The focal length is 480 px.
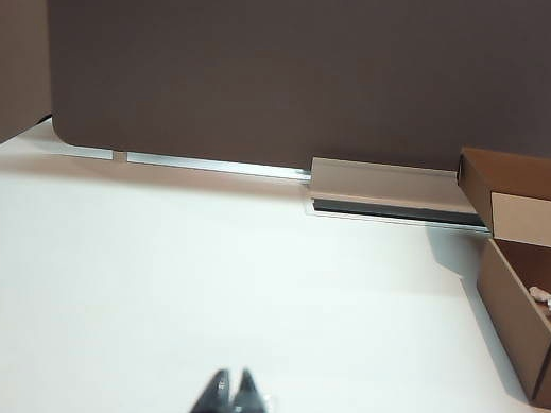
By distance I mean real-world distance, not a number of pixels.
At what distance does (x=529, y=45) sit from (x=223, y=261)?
0.568 m

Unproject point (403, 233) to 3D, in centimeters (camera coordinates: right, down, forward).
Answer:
(17.6, 3.6, 65.9)

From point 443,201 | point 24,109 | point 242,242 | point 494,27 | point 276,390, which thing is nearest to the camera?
point 276,390

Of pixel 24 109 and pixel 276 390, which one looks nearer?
pixel 276 390

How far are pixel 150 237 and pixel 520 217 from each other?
1.482ft

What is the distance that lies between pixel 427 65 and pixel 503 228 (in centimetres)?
30.4

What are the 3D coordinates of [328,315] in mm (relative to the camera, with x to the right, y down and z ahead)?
(50, 103, 457)

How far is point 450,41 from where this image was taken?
720 millimetres

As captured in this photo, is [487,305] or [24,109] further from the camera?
[24,109]

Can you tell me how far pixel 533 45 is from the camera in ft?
2.369

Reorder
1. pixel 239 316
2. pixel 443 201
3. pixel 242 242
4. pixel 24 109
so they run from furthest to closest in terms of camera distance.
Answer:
pixel 24 109 → pixel 443 201 → pixel 242 242 → pixel 239 316

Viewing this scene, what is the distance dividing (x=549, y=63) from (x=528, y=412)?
0.571 metres

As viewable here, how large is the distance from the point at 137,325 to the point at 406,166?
1.774 ft

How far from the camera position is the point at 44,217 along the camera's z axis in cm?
58.5

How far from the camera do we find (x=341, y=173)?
0.771 metres

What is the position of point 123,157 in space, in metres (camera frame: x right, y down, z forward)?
(-0.252, -0.081, 0.804)

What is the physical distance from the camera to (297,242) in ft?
1.949

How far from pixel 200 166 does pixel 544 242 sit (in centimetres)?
52.0

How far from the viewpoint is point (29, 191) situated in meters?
0.653

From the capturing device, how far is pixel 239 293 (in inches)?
18.73

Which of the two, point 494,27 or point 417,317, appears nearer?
point 417,317

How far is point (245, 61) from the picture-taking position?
73.4cm

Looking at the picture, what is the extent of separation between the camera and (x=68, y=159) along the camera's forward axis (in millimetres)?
786
